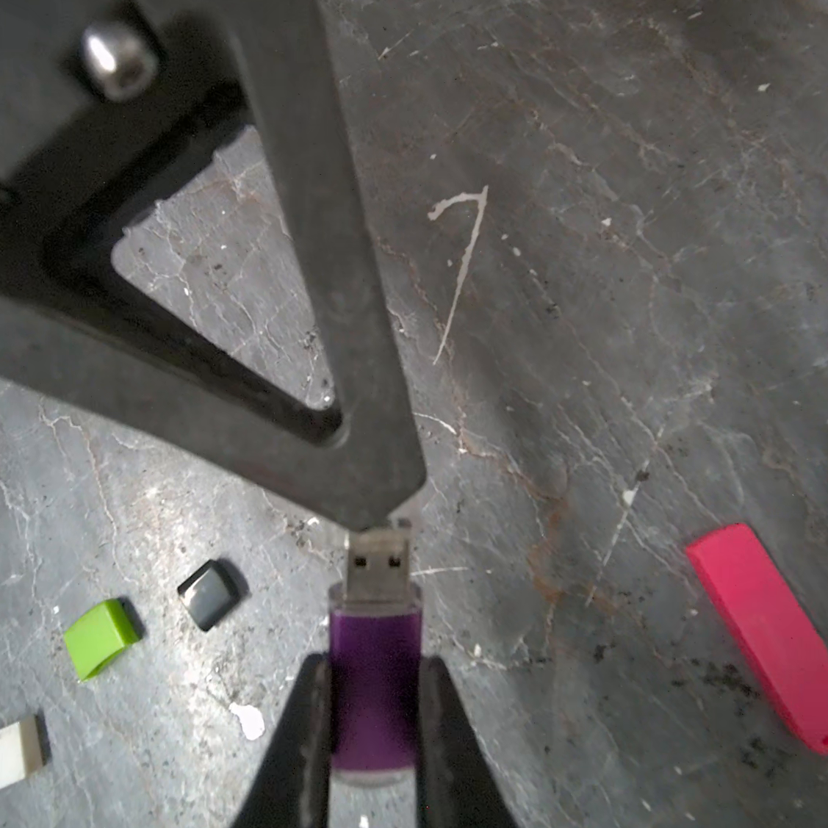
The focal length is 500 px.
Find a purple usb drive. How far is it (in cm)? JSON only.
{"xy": [377, 605], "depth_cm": 9.0}
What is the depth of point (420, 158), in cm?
19.9
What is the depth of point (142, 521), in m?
0.180
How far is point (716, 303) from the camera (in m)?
0.173
